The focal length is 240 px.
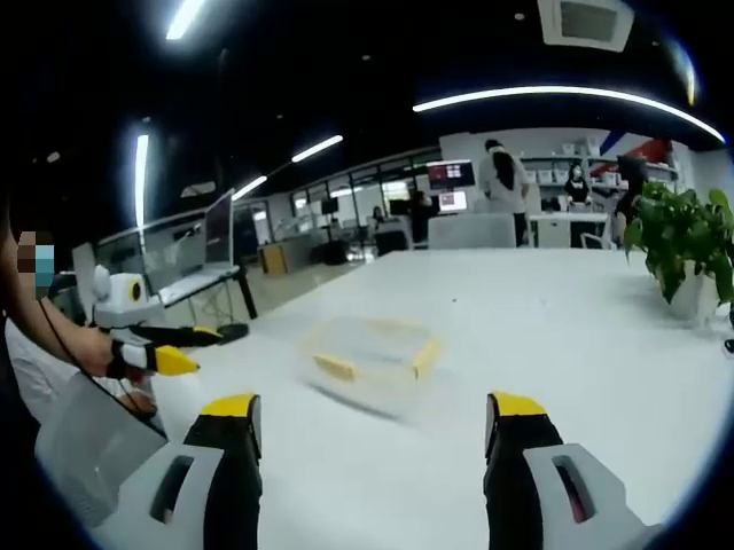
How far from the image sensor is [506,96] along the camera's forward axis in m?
2.863

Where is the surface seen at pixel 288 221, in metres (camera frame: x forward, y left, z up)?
(5.109, 1.843, 1.362)

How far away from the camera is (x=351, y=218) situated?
5665 mm

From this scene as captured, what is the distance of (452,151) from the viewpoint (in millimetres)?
4704

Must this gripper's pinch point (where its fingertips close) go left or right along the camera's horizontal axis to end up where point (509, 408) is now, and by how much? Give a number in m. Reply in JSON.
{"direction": "right", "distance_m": 0.047}

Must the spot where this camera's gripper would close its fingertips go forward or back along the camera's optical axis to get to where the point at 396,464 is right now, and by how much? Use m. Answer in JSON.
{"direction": "forward", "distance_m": 0.061}

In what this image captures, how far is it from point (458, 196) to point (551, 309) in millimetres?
2936

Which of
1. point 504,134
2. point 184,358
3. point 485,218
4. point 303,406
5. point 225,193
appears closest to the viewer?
point 184,358

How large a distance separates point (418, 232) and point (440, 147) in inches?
131.49

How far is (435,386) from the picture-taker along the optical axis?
29.2cm

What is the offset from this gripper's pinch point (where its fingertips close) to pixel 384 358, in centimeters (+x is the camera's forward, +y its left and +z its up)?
(25.0, -1.1, -6.6)

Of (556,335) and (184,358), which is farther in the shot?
(556,335)

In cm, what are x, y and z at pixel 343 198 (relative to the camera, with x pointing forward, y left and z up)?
(558.4, 65.8, 201.5)

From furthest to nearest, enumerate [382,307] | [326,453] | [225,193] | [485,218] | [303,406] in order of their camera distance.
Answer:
1. [485,218]
2. [225,193]
3. [382,307]
4. [303,406]
5. [326,453]

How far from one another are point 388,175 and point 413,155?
775 millimetres

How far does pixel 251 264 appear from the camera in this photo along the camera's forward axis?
16.686 feet

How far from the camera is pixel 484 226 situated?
1035mm

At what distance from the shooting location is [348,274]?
964mm

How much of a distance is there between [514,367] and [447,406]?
0.117 meters

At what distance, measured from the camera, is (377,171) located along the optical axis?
203.75 inches

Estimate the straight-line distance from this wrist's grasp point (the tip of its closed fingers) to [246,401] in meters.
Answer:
0.077

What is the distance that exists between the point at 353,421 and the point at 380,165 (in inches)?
226.22

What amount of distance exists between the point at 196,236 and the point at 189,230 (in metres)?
0.222

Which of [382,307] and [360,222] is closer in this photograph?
[382,307]

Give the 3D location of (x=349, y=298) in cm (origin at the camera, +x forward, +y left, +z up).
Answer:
(68.9, 6.2, -4.5)

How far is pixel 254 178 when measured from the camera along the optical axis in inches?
190.82

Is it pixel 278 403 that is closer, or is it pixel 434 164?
pixel 278 403
